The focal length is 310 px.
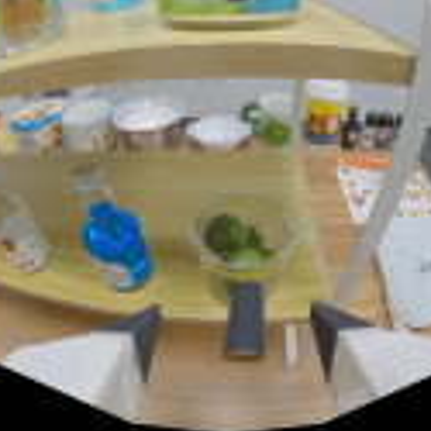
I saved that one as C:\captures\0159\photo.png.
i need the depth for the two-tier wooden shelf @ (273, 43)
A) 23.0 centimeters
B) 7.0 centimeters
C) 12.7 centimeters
B)
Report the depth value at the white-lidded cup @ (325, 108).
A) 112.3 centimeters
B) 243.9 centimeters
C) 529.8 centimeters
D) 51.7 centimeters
D)
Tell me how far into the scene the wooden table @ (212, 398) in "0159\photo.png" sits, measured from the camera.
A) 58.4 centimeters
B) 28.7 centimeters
B)
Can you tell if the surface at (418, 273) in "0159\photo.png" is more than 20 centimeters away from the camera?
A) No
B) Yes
B)
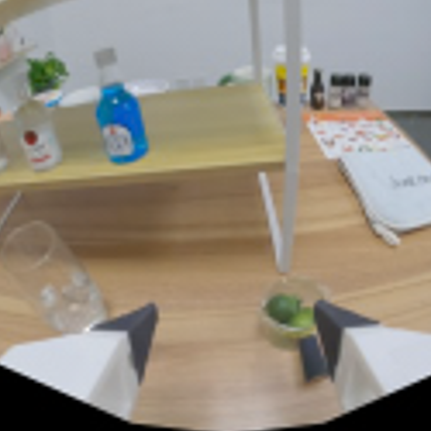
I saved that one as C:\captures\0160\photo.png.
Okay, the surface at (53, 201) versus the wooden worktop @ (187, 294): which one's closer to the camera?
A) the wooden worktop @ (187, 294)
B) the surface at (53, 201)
A)
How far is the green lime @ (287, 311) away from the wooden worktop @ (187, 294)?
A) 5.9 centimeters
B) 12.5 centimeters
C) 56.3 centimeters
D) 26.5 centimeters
B)
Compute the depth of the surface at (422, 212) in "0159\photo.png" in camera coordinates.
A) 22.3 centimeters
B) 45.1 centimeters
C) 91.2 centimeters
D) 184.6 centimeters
B)
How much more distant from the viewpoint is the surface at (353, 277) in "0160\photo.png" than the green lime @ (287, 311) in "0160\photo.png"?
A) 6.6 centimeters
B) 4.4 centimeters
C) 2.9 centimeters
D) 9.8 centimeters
A)
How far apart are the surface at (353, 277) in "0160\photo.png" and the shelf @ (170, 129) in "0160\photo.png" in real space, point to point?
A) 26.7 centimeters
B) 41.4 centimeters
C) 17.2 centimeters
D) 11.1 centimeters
A)
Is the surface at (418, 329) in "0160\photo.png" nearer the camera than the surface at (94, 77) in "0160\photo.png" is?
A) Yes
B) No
A)
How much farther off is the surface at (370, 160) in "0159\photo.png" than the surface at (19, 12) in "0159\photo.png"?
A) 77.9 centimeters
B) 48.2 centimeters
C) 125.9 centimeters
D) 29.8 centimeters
B)
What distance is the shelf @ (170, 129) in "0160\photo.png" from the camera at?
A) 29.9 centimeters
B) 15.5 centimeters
A)
